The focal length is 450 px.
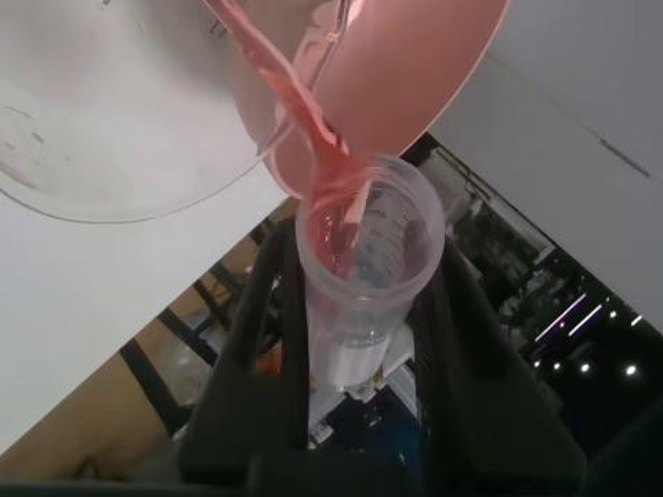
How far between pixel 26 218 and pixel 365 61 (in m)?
0.202

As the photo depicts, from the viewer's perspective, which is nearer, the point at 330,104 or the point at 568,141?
the point at 330,104

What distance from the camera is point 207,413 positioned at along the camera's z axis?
0.233ft

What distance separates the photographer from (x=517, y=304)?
2.522m

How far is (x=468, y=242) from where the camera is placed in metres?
2.581

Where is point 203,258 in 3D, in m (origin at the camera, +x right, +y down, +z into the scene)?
(-0.105, 0.009, 0.366)

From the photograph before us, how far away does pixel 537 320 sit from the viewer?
248.5cm

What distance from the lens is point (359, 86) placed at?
0.895 ft

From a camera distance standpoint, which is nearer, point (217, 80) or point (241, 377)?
point (241, 377)

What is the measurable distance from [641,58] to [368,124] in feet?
0.565

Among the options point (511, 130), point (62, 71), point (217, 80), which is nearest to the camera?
point (62, 71)

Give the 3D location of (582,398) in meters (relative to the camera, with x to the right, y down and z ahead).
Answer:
(1.570, 0.940, 2.824)

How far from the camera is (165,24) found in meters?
0.189

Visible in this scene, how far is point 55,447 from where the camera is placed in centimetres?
152.5

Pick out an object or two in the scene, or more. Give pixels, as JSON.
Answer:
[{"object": "tube", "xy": [372, 242]}, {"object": "beaker", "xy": [61, 124]}]

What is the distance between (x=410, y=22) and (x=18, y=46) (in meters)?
0.192

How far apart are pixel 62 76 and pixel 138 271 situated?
16.7cm

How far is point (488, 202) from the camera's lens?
7.745 ft
